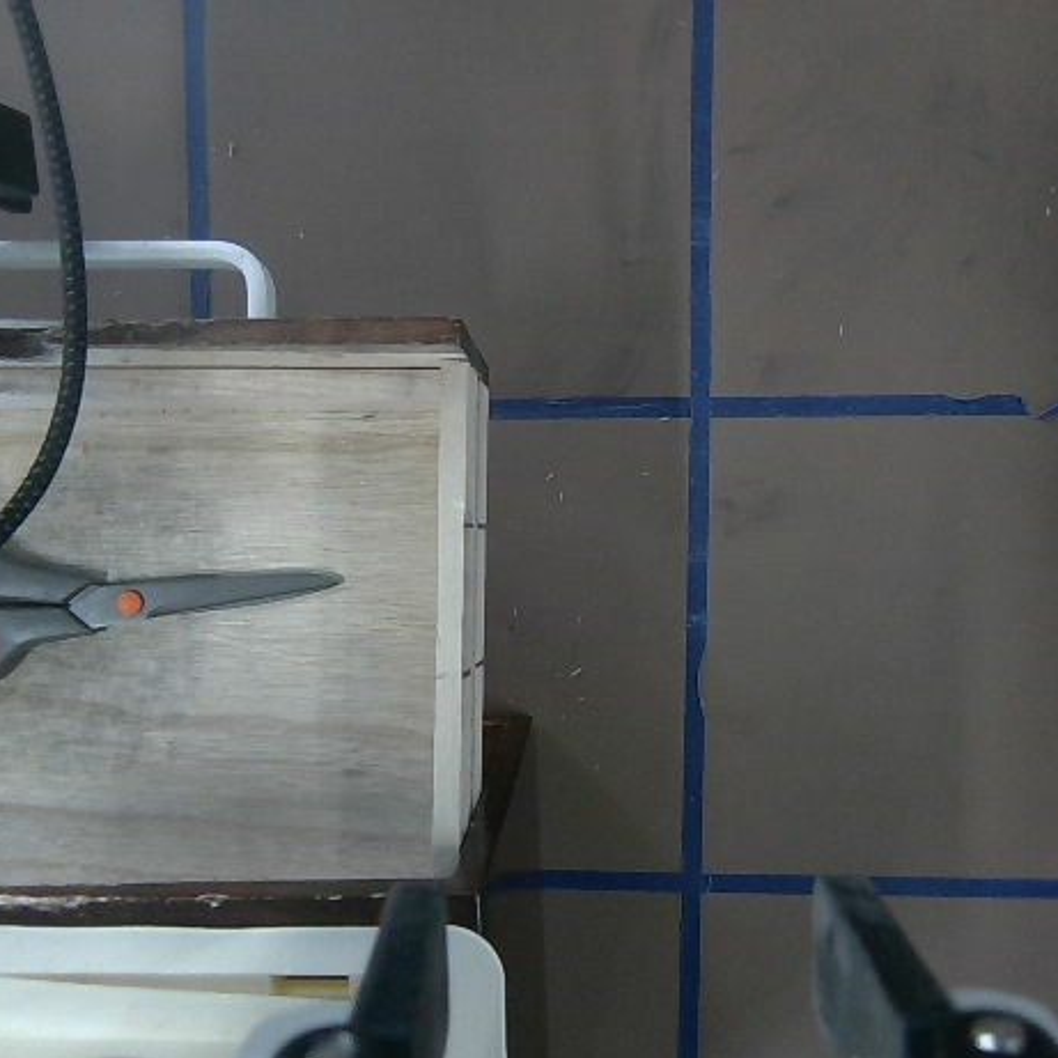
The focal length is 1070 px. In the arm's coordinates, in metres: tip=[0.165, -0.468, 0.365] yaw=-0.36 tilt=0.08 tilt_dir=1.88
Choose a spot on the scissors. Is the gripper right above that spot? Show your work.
Scissors: pixel (10, 607)
Where the gripper would land: (618, 640)
Error right in the image ≈ -0.236 m
Error up in the image ≈ 0.032 m
Image right, in the arm's axes = (cos(yaw), sin(yaw)) = (cos(-0.36), sin(-0.36)) = (0.936, -0.352)
Image up, in the arm's axes = (-sin(yaw), cos(yaw)) = (0.352, 0.936)
Move = error right * image right + error up * image up = -0.236 * (0.936, -0.352) + 0.032 * (0.352, 0.936) = (-0.210, 0.113) m
New position = tip + move = (0.165, -0.468) + (-0.210, 0.113) = (-0.045, -0.355) m
Length of the move = sqrt((-0.210)^2 + 0.113^2) = 0.238 m
Lined up (within 0.02 m)? 0.238 >= 0.02, so no
